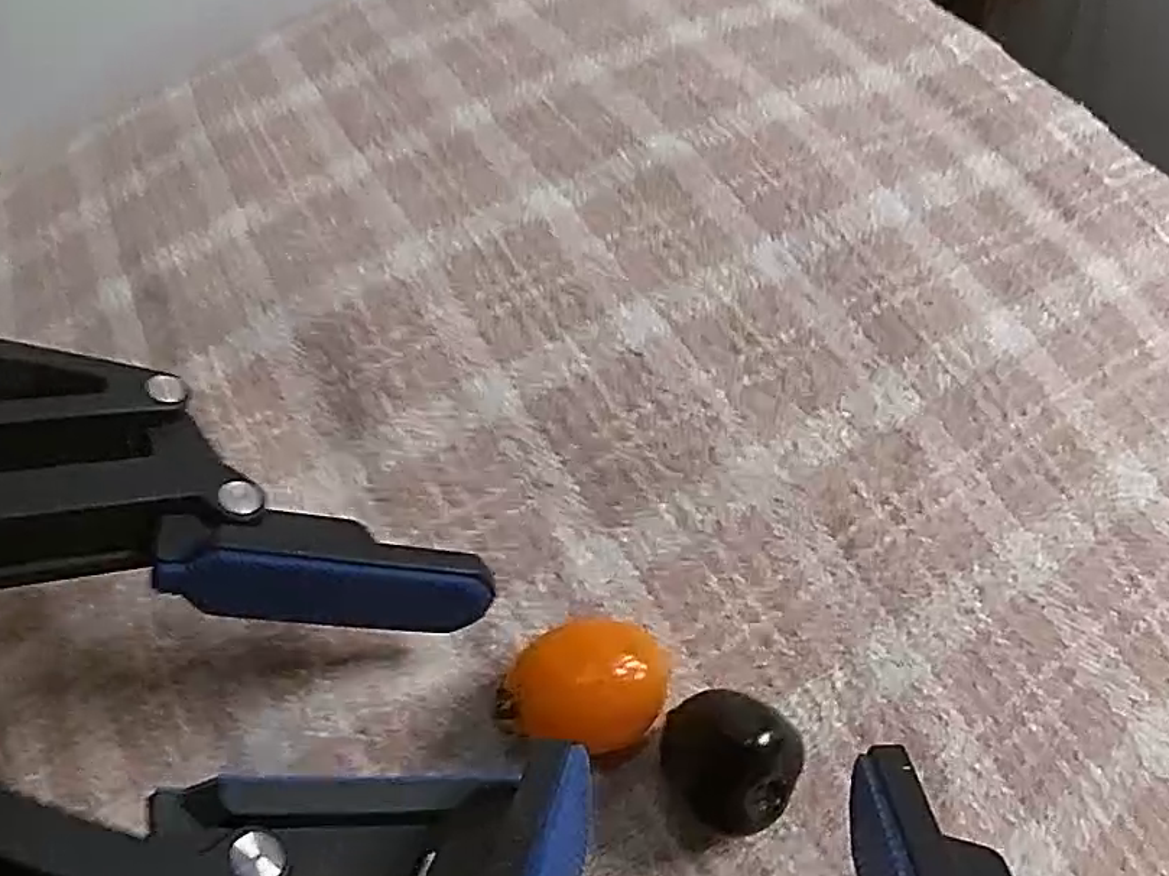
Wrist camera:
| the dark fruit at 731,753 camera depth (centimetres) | 14.5 |
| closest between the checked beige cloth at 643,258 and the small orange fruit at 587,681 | small orange fruit |
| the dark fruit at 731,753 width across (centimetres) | 2.5 |
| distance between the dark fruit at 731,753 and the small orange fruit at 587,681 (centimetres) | 2.8 |
